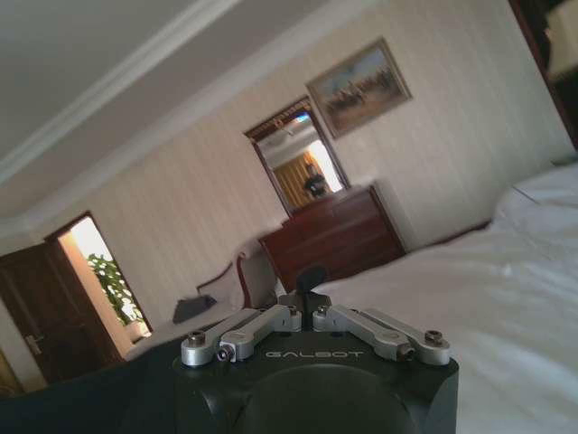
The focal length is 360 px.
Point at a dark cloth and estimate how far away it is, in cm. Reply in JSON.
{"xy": [190, 307], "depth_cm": 381.5}
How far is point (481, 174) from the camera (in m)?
3.112
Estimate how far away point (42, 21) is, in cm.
206.2
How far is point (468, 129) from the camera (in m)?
3.081
